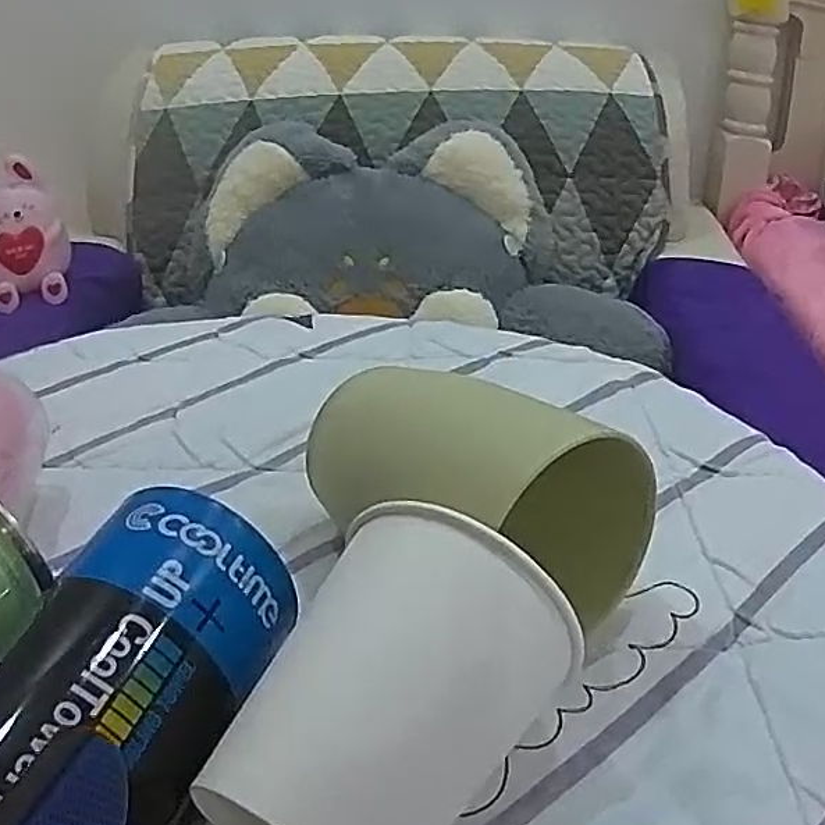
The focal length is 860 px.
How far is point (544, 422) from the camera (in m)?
0.245
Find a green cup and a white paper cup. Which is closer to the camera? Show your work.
Green cup: at (593, 493), depth ≈ 26.6 cm
White paper cup: at (430, 650), depth ≈ 19.3 cm
Depths: 19.3 < 26.6
Closer: white paper cup
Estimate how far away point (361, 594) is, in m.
0.202
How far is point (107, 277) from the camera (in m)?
0.903
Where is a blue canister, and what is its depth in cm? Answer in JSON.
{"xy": [145, 650], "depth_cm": 19.1}
